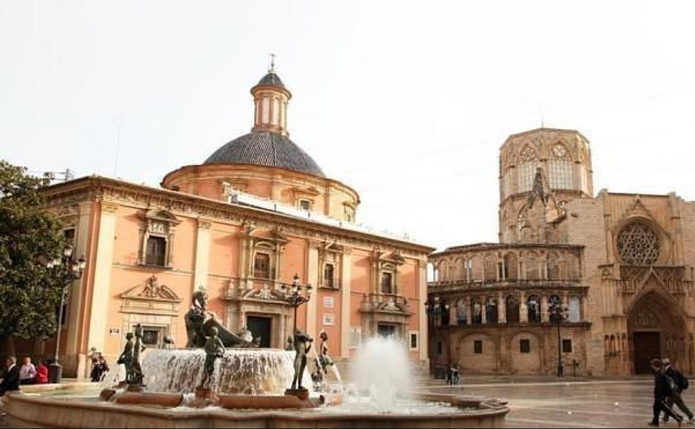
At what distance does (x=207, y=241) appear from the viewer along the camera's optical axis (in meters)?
27.1

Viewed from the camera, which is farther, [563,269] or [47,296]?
[563,269]

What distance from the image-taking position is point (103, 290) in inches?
920

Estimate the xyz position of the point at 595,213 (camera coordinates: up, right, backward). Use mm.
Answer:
(97, 17321, -43500)

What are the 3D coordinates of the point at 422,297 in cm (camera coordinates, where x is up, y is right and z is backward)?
(-489, 443, -3659)

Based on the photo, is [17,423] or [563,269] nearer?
[17,423]

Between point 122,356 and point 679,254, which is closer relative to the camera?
point 122,356

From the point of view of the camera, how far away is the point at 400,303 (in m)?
34.7

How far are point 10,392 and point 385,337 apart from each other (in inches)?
898

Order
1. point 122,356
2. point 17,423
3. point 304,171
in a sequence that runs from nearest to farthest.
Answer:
point 17,423 → point 122,356 → point 304,171

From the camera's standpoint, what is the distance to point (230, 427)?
807 cm

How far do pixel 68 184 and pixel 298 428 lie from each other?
19.5 metres

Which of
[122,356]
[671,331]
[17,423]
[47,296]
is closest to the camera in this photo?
[17,423]

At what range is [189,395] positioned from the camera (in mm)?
11555

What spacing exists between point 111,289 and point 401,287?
55.3ft

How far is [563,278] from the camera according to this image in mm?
42219

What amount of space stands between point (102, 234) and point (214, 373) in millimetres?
13647

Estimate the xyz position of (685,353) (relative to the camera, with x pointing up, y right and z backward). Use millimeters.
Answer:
(-9157, 22259, -41062)

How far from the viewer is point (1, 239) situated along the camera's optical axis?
21422 mm

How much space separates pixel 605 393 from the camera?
21.9 metres

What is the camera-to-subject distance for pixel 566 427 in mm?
10273

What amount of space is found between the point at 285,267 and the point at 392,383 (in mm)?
10387

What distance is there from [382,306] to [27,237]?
59.2 ft
